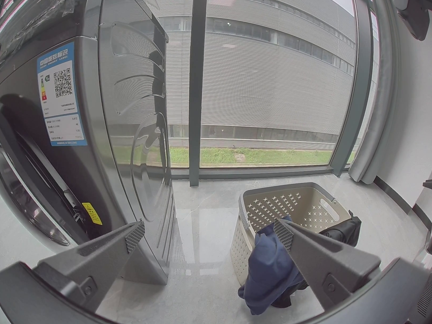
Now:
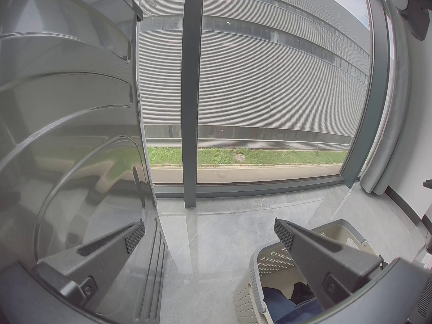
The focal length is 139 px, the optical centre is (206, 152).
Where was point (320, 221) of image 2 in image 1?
hidden
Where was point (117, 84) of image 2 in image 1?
[159, 84]
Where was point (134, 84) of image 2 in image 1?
[164, 84]
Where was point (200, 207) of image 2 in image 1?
[202, 186]
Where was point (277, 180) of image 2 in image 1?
[269, 167]
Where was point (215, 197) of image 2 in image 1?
[215, 179]
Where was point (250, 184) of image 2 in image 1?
[245, 169]
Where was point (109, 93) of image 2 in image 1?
[157, 88]
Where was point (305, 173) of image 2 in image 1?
[294, 162]
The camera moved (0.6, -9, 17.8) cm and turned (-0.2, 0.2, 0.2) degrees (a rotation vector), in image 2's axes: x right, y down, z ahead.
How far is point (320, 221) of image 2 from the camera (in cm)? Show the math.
In image 1: hidden, so can't triangulate
Depth ≈ 67.3 cm
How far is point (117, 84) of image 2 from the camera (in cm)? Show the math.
In image 1: (159, 84)
Lens distortion: too large to triangulate
Depth ≈ 18.5 cm
